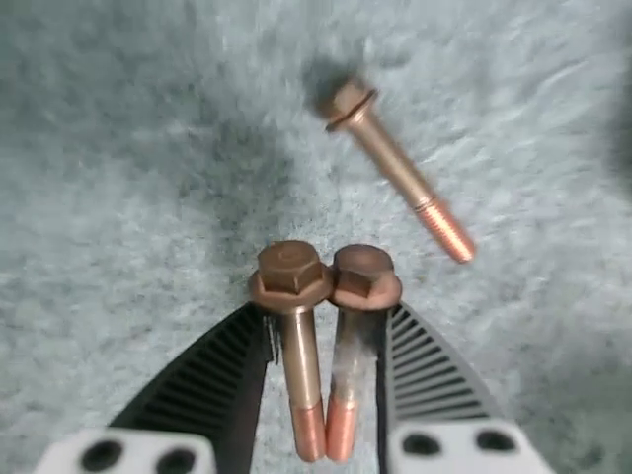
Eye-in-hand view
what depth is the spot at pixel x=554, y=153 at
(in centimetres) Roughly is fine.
approximately 15 cm
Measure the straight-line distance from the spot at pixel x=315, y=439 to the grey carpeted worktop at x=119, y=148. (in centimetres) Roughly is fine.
approximately 12 cm
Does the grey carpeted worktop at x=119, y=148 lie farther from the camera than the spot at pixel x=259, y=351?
yes
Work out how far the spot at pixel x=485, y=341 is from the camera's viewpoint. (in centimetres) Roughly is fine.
approximately 17 cm
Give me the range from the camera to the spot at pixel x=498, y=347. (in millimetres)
approximately 173 mm
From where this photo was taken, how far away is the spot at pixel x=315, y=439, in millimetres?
approximately 132 mm
